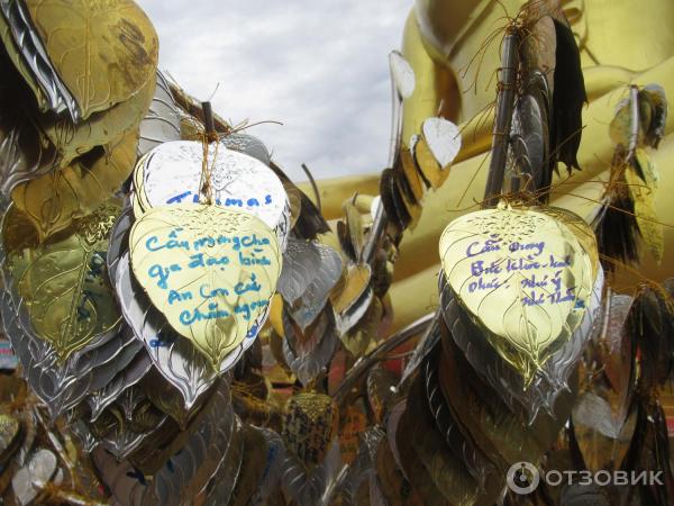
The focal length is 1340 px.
[INFO] more distant of the hanging metal leaf at column 519, row 281 / the surface at column 530, row 105: the surface at column 530, row 105
[INFO] the hanging ornament at column 207, row 272 depth: 83.1 centimeters
[INFO] viewer distance to the engraved silver leaf at column 506, row 372: 90.8 centimeters
